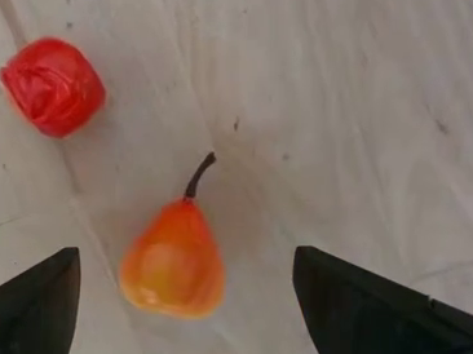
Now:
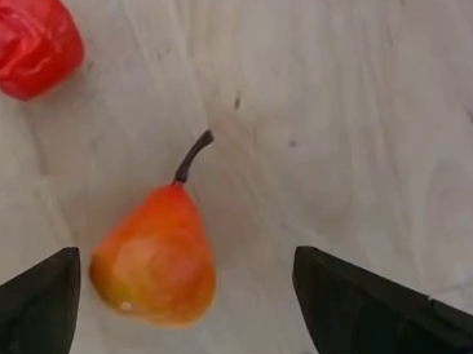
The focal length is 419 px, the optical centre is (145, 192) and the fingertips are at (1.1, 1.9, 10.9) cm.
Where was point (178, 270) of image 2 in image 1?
[191, 271]
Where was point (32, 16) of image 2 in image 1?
[63, 71]
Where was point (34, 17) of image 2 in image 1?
[64, 72]
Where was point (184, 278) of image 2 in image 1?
[196, 277]
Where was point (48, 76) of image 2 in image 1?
[77, 118]
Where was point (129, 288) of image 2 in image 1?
[152, 287]
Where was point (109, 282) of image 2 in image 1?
[135, 282]
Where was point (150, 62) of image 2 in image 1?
[160, 95]
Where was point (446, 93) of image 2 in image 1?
[417, 107]
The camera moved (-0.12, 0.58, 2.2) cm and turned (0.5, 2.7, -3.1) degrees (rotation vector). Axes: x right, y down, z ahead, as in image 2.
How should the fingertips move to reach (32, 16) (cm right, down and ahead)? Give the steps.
In image 1: (63, 71)
Lens distortion: small
Without the rotation = (63, 71) rotated by (-0.5, -2.7, 3.1) degrees = (49, 69)
Shift in y = 69 - 16 = 53 px
Pixels from centre = 69 - 192 = -123 px
Depth = (focal length × move down - pixels from centre × move ahead) / shift = (419 × 0.58 - (-123) × 2.2) / 53 = (243.02 - (-270.6)) / 53 = 513.62 / 53 = 9.7 cm
Right of the camera = (x - centre x) × depth / focal length = (32 - 145) × 9.7 / 419 = -2.6 cm
Down from the camera = (y - centre y) × depth / focal length = (16 - 192) × 9.7 / 419 = -4.1 cm
Offset = (right, down, depth) - fingertips = (-2.6, -4.1, 9.7) - (1.1, 1.9, 10.9) = (-3.7, -6.0, -1.2) cm
Would the fingertips close on that exact spot? no
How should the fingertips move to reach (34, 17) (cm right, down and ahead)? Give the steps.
In image 1: (64, 72)
Lens distortion: small
Without the rotation = (64, 72) rotated by (-0.5, -2.7, 3.1) degrees = (50, 70)
Shift in y = 70 - 17 = 53 px
Pixels from centre = 70 - 192 = -122 px
Depth = (focal length × move down - pixels from centre × move ahead) / shift = (419 × 0.58 - (-122) × 2.2) / 53 = (243.02 - (-268.4)) / 53 = 511.42 / 53 = 9.6 cm
Right of the camera = (x - centre x) × depth / focal length = (34 - 145) × 9.6 / 419 = -2.5 cm
Down from the camera = (y - centre y) × depth / focal length = (17 - 192) × 9.6 / 419 = -4.0 cm
Offset = (right, down, depth) - fingertips = (-2.5, -4.0, 9.6) - (1.1, 1.9, 10.9) = (-3.6, -5.9, -1.3) cm
Would the fingertips close on that exact spot? no
